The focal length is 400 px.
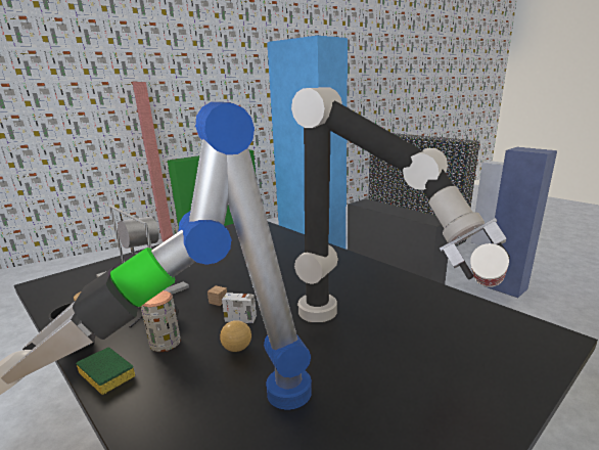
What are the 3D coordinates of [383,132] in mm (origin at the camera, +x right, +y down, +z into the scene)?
(172, -187, 815)

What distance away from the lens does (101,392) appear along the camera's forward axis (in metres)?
0.754

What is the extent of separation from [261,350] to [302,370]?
20.4 cm

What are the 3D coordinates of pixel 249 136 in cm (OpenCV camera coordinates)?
(-6.4, -11.4, 52.9)

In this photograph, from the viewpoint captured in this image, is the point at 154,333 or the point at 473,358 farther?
the point at 154,333

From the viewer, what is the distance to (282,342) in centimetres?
65.9

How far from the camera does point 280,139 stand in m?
2.560

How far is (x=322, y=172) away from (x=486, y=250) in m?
0.361

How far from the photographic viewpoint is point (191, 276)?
48.30 inches

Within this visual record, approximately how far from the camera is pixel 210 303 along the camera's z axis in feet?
3.497

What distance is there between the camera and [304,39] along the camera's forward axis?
220.6 centimetres

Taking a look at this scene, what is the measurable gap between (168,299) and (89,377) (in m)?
0.205

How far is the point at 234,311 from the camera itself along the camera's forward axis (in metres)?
0.962

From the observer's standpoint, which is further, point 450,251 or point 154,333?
point 154,333

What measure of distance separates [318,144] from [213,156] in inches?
13.36

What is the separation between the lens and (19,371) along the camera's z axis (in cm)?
48.9

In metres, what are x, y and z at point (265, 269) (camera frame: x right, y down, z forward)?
(-0.052, 0.068, 0.605)

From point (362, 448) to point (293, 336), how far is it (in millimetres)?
208

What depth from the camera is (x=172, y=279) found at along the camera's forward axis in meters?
0.562

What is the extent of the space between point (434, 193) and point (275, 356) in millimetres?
447
